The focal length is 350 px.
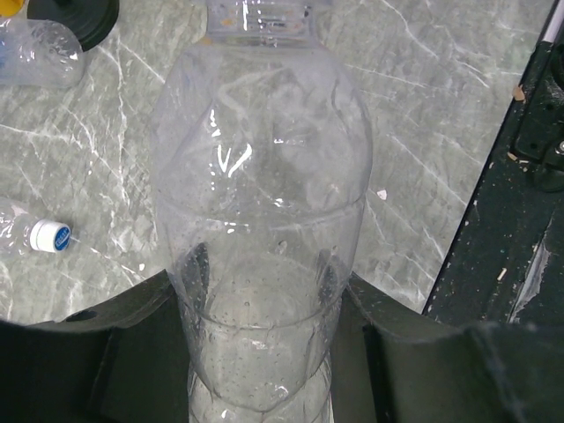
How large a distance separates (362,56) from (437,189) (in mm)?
154

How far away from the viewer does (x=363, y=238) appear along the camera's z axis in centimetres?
31.7

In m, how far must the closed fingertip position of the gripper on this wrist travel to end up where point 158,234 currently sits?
0.227

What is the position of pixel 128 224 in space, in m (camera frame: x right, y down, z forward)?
(-0.156, 0.011, 0.351)

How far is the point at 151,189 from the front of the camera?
355mm

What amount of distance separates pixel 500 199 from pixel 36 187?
46.9cm

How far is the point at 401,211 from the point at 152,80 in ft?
0.975

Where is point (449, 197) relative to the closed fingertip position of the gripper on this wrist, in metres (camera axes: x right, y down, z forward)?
(0.160, -0.032, 0.163)

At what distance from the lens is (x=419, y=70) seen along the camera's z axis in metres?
0.339

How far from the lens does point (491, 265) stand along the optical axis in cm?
29.5

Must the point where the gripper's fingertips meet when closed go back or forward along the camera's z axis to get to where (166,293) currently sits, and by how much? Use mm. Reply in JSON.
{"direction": "back", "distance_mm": 57}

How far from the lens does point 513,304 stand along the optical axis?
0.287m

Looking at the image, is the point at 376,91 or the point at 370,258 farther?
the point at 376,91

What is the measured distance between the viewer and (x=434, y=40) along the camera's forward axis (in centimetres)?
34.2

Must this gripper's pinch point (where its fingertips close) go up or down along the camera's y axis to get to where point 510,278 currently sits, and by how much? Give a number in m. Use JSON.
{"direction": "down", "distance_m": 0.037}

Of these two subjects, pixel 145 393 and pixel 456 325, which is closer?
pixel 145 393

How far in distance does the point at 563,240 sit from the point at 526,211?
0.118 ft

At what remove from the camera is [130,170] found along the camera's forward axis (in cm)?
36.2

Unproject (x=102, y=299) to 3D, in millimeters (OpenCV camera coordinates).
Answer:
(-177, 85, 340)

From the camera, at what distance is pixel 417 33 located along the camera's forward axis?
34.6cm

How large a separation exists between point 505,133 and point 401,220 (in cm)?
12.6

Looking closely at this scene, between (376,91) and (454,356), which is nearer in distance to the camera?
(454,356)

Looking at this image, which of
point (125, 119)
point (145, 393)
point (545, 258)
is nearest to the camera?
point (145, 393)

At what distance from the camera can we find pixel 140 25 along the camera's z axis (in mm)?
395

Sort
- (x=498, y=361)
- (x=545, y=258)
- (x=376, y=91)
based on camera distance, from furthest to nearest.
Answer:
(x=376, y=91) > (x=545, y=258) > (x=498, y=361)

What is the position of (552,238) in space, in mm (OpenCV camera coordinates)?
(231, 21, 290)

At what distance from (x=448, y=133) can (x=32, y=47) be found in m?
0.431
